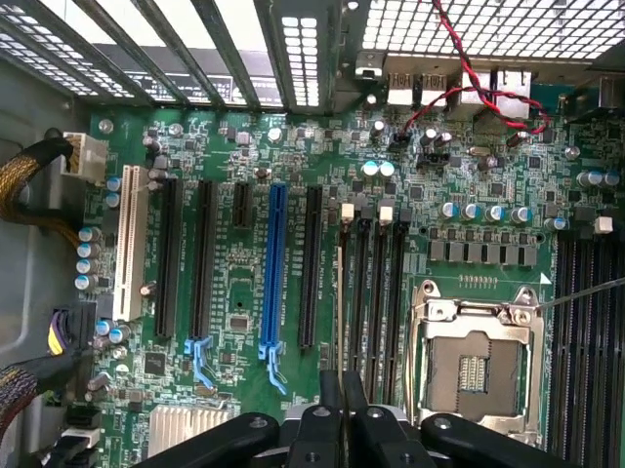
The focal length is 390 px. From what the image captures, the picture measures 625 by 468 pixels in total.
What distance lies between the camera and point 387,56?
188 millimetres

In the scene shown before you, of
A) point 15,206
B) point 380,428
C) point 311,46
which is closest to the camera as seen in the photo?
point 380,428

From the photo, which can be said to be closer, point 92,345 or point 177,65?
point 177,65

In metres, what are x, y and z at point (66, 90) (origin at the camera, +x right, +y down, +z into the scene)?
(-0.133, -0.081, 0.207)

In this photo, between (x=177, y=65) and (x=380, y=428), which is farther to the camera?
(x=177, y=65)

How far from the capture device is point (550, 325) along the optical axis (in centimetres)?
21.7

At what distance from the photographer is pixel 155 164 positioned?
223mm

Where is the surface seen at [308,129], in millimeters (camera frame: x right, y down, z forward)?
(-2, -64, 224)

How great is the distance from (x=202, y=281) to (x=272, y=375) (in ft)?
0.21

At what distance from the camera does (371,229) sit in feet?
0.72

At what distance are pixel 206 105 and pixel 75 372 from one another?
153mm

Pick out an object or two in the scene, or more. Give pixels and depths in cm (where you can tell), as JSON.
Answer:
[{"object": "open CPU socket", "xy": [476, 366], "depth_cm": 21.7}, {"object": "ram", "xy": [340, 313]}]

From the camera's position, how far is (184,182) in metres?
0.23

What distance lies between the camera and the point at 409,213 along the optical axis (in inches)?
8.01

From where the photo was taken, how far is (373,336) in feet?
0.71

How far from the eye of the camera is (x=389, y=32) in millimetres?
170

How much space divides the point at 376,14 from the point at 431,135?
74mm

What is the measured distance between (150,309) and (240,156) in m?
0.10
